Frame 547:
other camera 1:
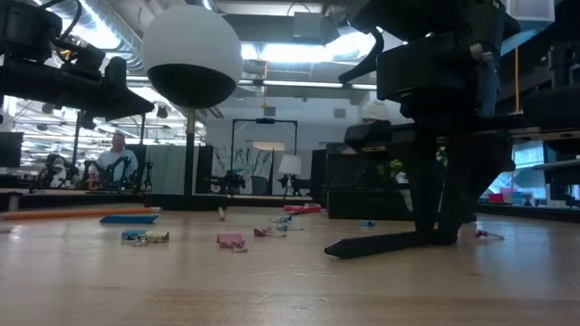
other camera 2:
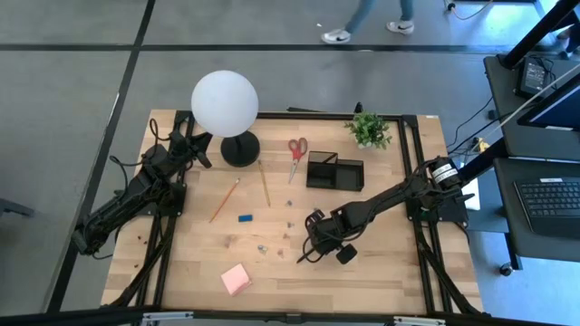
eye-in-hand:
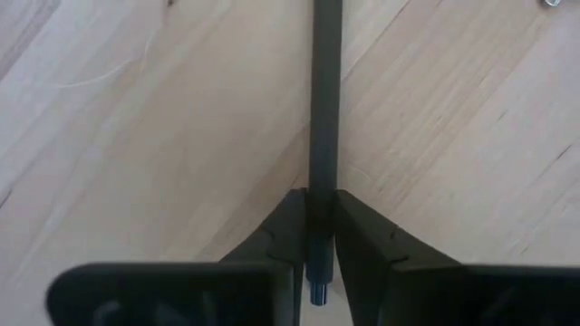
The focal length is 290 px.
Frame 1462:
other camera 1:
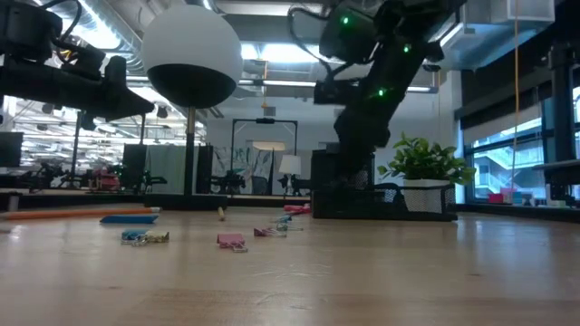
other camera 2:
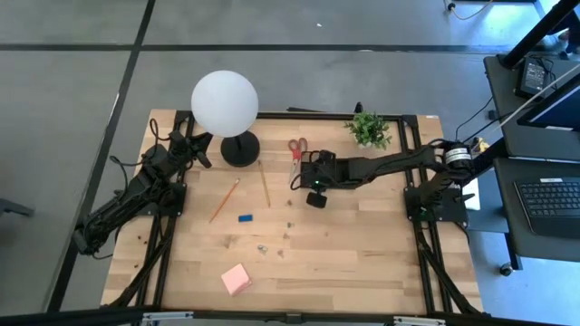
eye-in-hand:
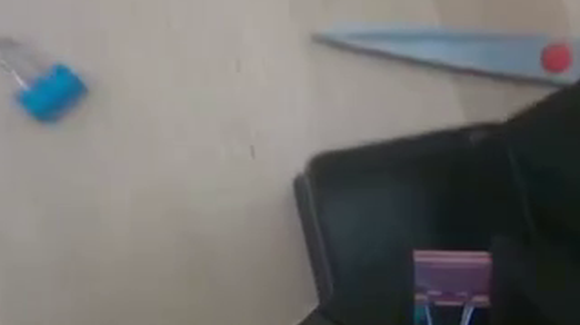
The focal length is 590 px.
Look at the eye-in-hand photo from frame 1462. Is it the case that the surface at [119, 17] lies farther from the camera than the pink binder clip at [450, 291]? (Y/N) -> Y
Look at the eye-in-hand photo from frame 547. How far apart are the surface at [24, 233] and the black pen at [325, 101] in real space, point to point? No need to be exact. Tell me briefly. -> roughly 11 centimeters
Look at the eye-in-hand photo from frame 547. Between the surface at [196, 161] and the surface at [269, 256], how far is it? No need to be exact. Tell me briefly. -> About 5 centimeters.
